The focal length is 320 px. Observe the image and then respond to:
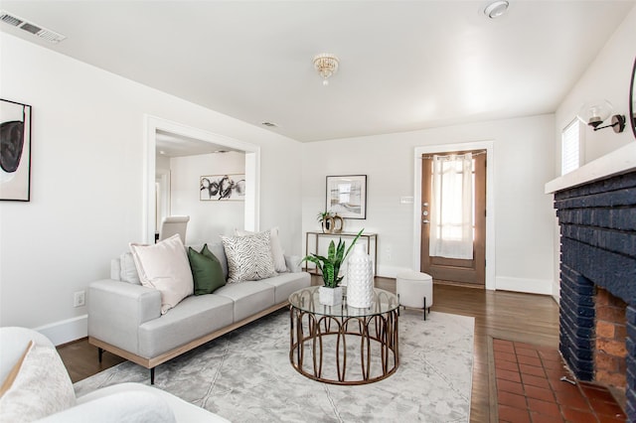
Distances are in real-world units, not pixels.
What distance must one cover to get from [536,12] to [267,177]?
12.8 feet

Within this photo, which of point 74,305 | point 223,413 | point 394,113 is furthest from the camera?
point 394,113

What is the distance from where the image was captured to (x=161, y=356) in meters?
2.10

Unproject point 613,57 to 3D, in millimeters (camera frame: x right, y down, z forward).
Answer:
(2184, -1142, 2373)

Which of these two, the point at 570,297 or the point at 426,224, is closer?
the point at 570,297

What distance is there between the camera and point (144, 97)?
3.30m

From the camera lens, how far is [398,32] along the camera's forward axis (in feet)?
7.48

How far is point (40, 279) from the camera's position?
2568 millimetres

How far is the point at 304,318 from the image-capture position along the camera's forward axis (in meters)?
3.36

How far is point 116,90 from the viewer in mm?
3055

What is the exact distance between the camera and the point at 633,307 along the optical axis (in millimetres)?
1200

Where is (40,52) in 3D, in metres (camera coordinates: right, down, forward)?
(-2.20, -1.26, 2.55)

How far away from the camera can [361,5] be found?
1982 millimetres

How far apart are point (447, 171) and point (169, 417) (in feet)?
15.8

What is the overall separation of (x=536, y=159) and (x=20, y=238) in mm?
5625

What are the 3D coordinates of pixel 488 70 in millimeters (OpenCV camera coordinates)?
(1534, -1266, 2891)

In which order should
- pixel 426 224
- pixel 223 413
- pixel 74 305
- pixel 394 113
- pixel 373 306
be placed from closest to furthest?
pixel 223 413 → pixel 373 306 → pixel 74 305 → pixel 394 113 → pixel 426 224

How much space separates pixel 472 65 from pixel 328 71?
1251 millimetres

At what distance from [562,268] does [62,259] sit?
409cm

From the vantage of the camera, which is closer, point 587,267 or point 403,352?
point 587,267

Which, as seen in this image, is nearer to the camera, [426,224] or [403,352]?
[403,352]

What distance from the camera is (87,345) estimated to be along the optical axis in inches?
106

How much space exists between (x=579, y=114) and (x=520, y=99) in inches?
53.7
